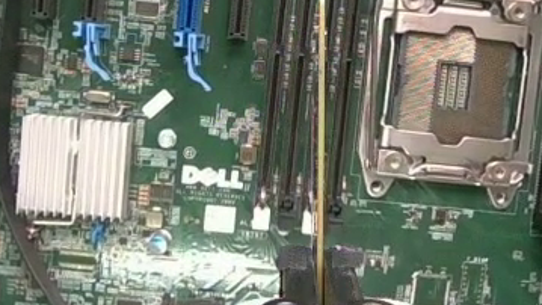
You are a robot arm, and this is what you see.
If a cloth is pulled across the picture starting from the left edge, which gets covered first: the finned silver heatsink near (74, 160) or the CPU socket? the finned silver heatsink
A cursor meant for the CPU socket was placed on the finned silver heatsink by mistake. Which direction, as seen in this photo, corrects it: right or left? right
